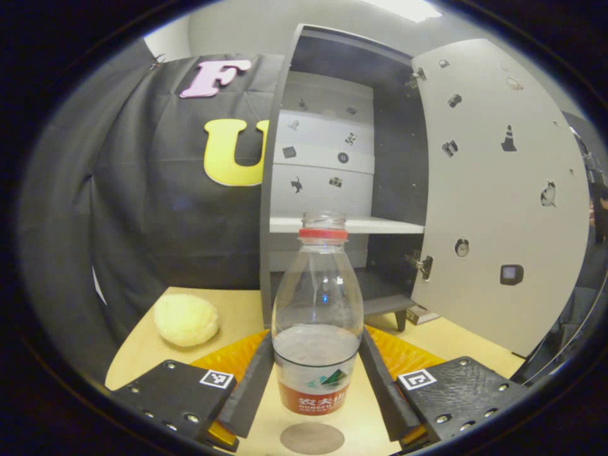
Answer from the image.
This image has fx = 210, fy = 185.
Operator: What is the Euclidean distance between the bottle at (316, 316) and the spot at pixel (322, 251)?
[A] 4.3cm
[B] 2.5cm
Robot: [A]
Operator: What is the Euclidean distance between the spot at pixel (305, 332) and the spot at pixel (272, 243)?
[A] 13.0cm
[B] 24.7cm
[C] 6.8cm
[D] 47.1cm
Robot: [D]
Operator: What is the Euclidean distance between the spot at pixel (337, 284) and the spot at pixel (205, 253)?
[A] 29.3cm
[B] 63.2cm
Robot: [B]
Operator: What is the Euclidean distance between the spot at pixel (369, 109) and the spot at pixel (238, 156)?
[A] 71.2cm
[B] 50.6cm
Robot: [B]
Operator: What's the depth to the spot at pixel (238, 156)?
[A] 14.7cm
[B] 30.5cm
[C] 7.1cm
[D] 63.2cm
Robot: [D]
Operator: Quick one: depth of the bottle at (316, 316)?
[A] 10.3cm
[B] 6.2cm
Robot: [A]
Operator: i need the depth for the spot at pixel (205, 253)
[A] 30.7cm
[B] 62.8cm
Robot: [B]
Operator: How far back from the lens is the spot at pixel (272, 243)?
[A] 56.3cm
[B] 83.2cm
[C] 38.1cm
Robot: [A]
